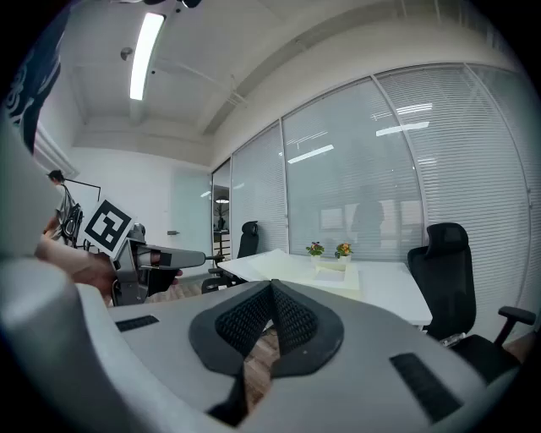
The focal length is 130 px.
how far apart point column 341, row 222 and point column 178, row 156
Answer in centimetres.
Estimated: 307.7 cm.
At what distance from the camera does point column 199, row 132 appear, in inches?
I'd estimate 98.5 in.
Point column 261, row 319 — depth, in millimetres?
Maybe 88 mm.
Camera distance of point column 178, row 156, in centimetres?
Looks like 218.5 cm.
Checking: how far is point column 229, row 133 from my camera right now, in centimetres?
About 218.8 cm.
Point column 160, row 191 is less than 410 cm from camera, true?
yes
